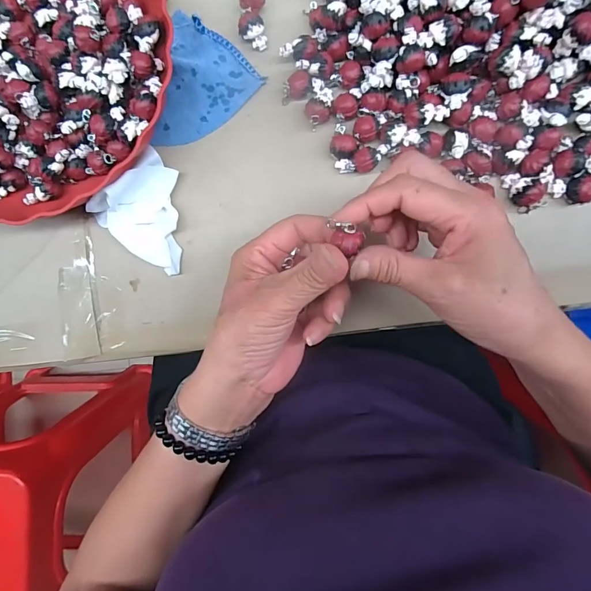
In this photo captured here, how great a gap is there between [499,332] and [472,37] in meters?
0.21

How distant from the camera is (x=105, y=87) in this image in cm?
25.0

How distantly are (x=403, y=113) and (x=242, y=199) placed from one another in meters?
0.14

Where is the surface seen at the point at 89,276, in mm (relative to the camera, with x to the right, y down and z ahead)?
(-173, -17, 297)

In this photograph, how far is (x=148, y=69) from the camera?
258 millimetres

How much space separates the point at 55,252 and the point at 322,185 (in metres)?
0.23

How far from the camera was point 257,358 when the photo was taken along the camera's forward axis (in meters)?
0.23

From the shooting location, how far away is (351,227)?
219 millimetres

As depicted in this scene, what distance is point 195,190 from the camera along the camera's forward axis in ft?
0.95

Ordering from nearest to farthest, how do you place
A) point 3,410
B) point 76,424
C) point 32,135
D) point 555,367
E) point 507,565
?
point 507,565
point 555,367
point 32,135
point 76,424
point 3,410

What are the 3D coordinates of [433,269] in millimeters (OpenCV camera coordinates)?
(72, -16, 217)

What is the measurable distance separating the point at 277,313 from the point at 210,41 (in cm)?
23.8

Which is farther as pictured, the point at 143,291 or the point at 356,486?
the point at 143,291

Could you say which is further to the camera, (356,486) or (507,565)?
(356,486)

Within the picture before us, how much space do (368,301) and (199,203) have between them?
0.15 m

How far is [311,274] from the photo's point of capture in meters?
0.22

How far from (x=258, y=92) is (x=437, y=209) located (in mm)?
182

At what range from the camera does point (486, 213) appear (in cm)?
20.3

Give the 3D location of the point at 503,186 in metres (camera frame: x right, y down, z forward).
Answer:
(0.155, -0.086, 0.305)

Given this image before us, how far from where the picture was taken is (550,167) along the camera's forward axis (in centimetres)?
29.4

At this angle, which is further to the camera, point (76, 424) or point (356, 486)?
point (76, 424)

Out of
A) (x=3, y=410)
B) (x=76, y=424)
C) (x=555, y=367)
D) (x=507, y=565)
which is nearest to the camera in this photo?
(x=507, y=565)

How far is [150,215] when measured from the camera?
287mm
